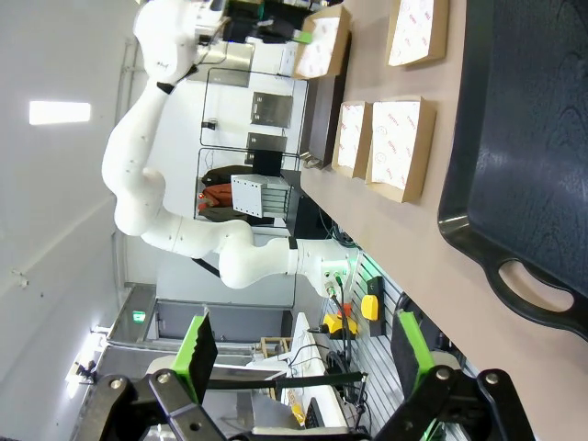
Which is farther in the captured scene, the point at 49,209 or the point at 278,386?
the point at 49,209

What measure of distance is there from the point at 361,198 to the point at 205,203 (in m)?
3.843

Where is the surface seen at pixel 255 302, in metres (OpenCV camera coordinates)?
(-0.583, 1.107, 4.807)

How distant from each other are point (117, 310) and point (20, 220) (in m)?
2.514

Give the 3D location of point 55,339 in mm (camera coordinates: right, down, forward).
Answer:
(-2119, 989, 2288)

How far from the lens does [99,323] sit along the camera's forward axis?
132.64 inches

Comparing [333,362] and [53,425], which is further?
[53,425]

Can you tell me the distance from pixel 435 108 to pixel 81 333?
11.998 ft

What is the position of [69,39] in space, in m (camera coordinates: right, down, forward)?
(-1.903, -1.580, 2.017)

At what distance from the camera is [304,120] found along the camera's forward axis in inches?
42.34

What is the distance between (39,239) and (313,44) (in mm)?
2600

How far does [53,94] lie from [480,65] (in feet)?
9.511

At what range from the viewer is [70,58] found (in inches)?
83.65

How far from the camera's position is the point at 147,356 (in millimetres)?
3344

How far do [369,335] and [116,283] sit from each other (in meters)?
4.093

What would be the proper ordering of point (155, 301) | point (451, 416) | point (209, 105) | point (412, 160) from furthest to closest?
point (155, 301), point (209, 105), point (412, 160), point (451, 416)

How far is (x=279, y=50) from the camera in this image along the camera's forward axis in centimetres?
379.6

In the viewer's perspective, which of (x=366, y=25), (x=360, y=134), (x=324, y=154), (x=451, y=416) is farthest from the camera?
(x=324, y=154)

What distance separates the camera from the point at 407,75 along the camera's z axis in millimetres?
469

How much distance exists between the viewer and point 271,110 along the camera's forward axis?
4.064 m

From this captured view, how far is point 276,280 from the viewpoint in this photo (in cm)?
475.9

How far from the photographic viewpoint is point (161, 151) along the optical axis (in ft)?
13.028

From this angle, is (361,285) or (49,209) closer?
(361,285)
